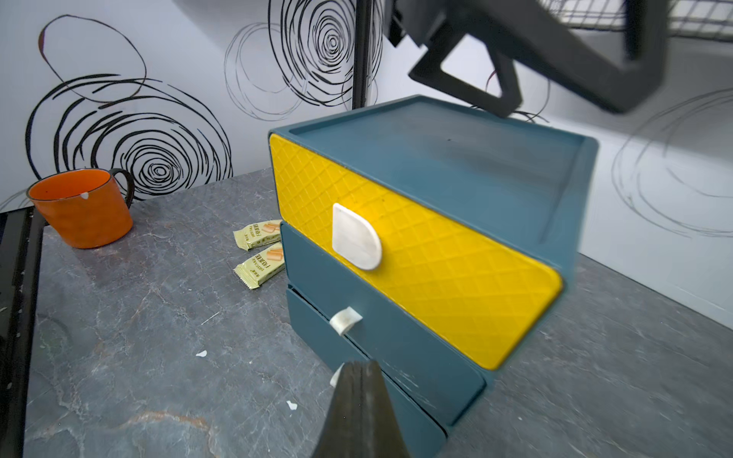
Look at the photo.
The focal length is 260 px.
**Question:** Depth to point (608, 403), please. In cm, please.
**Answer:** Around 27.6cm.

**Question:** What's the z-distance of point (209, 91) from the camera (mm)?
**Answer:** Around 540mm.

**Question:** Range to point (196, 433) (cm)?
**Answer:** Around 23.0cm.

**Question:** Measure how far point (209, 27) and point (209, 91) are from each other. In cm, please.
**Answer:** Around 10.8cm.

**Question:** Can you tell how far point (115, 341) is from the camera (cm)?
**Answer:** Around 28.8cm.

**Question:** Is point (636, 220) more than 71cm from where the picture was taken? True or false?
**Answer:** False.

